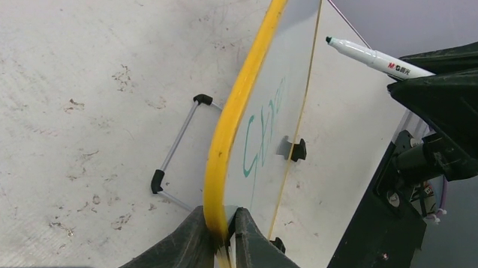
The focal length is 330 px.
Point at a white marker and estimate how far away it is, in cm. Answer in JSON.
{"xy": [371, 57], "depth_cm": 19.6}
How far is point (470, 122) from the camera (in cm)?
20.7
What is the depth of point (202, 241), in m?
0.108
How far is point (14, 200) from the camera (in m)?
0.288
